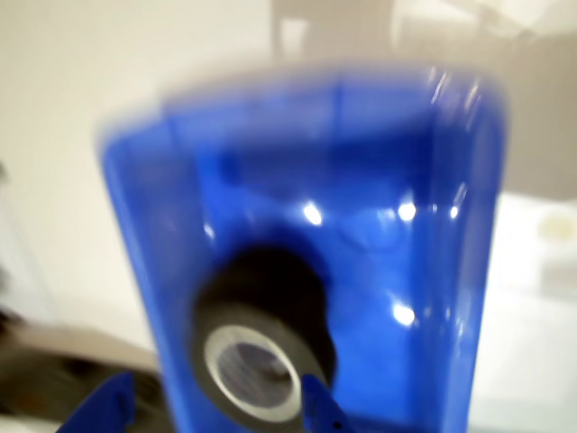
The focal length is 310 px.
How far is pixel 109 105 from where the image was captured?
0.620ft

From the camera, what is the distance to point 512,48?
115 millimetres

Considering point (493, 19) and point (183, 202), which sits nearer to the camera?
point (493, 19)

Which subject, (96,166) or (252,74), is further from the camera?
(96,166)

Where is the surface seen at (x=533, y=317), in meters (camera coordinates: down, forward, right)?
(0.047, 0.152, 0.120)

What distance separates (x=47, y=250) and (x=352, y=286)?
256mm

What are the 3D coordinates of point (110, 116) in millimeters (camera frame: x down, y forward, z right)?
(-64, 192, -108)

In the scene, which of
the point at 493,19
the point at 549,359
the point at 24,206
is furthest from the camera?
the point at 24,206

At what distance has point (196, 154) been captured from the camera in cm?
18.0

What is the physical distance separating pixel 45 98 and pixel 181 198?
12.4 centimetres

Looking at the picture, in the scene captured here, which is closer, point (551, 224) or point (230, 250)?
point (551, 224)

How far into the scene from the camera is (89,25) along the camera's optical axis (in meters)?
0.173

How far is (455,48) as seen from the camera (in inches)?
4.78

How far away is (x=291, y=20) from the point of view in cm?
13.7

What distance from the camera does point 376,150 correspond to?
0.478ft

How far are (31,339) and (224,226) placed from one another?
300mm

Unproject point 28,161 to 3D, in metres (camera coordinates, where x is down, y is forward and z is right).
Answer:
(-0.045, 0.232, -0.192)

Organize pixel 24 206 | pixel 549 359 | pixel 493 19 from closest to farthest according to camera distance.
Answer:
1. pixel 493 19
2. pixel 549 359
3. pixel 24 206

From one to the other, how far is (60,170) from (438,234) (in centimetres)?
25.0

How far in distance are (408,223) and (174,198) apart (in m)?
0.123

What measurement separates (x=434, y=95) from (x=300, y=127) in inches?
2.35

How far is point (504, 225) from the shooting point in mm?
141

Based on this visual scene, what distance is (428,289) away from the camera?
16.3 centimetres
